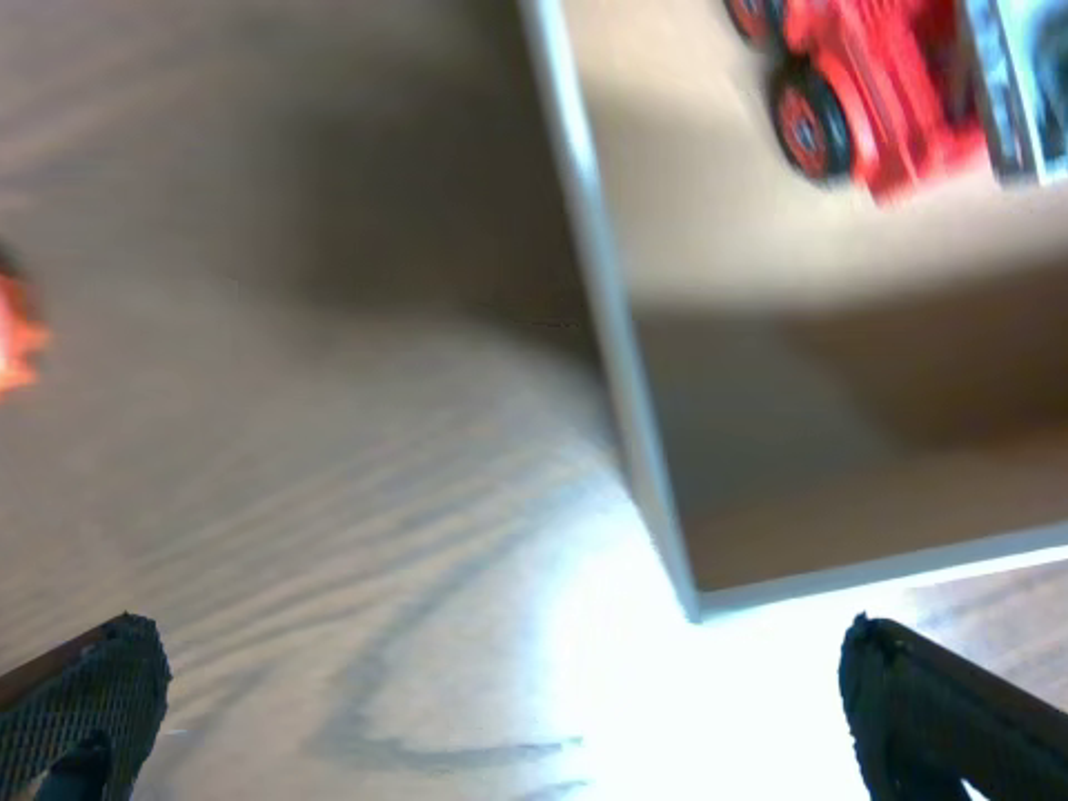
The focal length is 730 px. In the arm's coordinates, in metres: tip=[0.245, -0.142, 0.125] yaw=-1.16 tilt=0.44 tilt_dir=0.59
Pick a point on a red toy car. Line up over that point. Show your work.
Red toy car: at (873, 87)
Going straight down, the gripper lands at: (528, 497)
Gap right in the image ≈ 0.087 m
Gap up in the image ≈ 0.110 m
Image right, in the arm's axes = (cos(yaw), sin(yaw)) = (cos(-1.16), sin(-1.16)) = (0.399, -0.917)
Image up, in the arm's axes = (-sin(yaw), cos(yaw)) = (0.917, 0.399)
Move = gap right × image right + gap up × image up = 0.087 × (0.399, -0.917) + 0.110 × (0.917, 0.399) = (0.136, -0.036) m
Target = tip + move = (0.245, -0.142) + (0.136, -0.036) = (0.381, -0.178) m
Distance to move = √(0.136² + (-0.036)²) = 0.141 m
Lined up already (within 0.02 m)? 0.141 ≥ 0.02, so no
